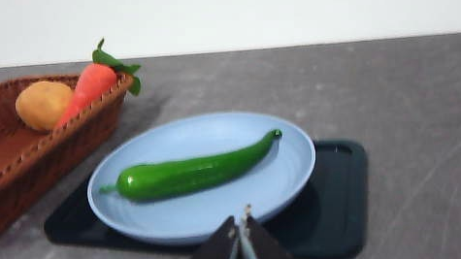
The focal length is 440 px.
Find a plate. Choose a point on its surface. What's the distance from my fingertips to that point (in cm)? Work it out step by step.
Where the fingertips would meet: at (243, 248), depth ~ 12.3 cm
Plate: at (185, 219), depth ~ 35.7 cm
Ahead = object depth - fingertip depth = 35.7 - 12.3 = 23.4 cm
Right of the fingertips ~ -4.5 cm
Down from the fingertips ~ 3.3 cm
Straight-line distance = sqrt(ahead**2 + right**2 + down**2) = sqrt(23.4**2 + (-4.5)**2 + 3.3**2) = 24.1 cm
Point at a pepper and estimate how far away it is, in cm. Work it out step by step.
Position in the image: (142, 182)
Edges: (117, 190), (267, 151)
Size in pixels = sqrt((267 - 117)**2 + (190 - 151)**2) = 155 px
True size ~ 13.8 cm
Depth = focal length * true size / size in pixels = 440 * 13.8 / 155 = 39.2 cm
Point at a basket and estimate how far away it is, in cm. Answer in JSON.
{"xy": [19, 168], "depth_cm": 35.8}
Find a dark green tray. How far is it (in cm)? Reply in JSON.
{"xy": [321, 227], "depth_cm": 32.8}
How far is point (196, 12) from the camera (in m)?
0.752
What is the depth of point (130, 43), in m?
0.802
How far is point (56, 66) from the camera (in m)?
0.831
